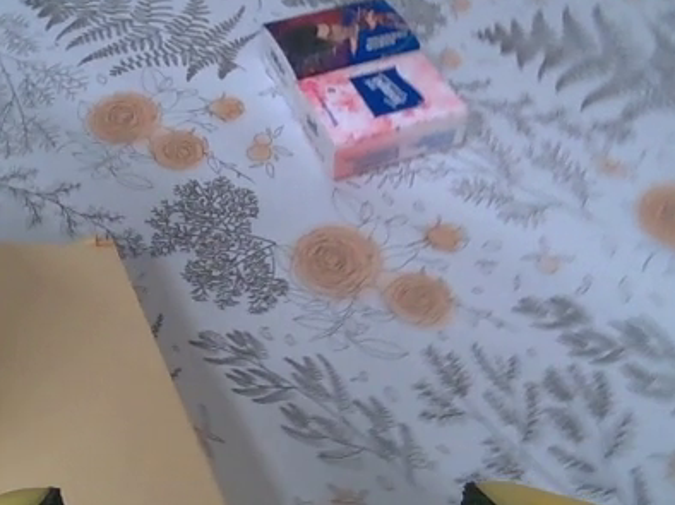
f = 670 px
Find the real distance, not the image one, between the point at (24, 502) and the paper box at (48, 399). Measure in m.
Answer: approx 0.121 meters
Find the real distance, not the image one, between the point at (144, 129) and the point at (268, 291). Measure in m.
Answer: approx 0.125 meters
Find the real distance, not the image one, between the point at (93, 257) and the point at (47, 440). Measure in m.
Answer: approx 0.076 meters
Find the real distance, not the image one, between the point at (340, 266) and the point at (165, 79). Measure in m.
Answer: approx 0.161 meters
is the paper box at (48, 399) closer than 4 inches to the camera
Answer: no
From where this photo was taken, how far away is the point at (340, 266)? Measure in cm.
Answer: Around 31.2 centimeters.
